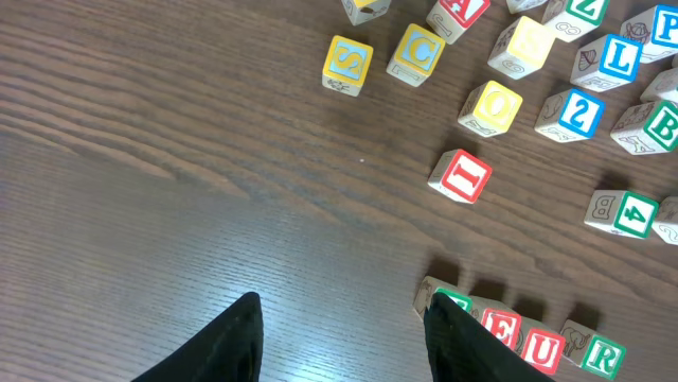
Input: Tell me how to nudge the arm so it's aiming right at the yellow cube seen at [350, 54]. In metres, please.
Output: 0.01 to the right, 0.05 up
Input: Give me the range from the camera to the yellow cube seen at [350, 54]. In metres, please. Number only.
Output: 0.24
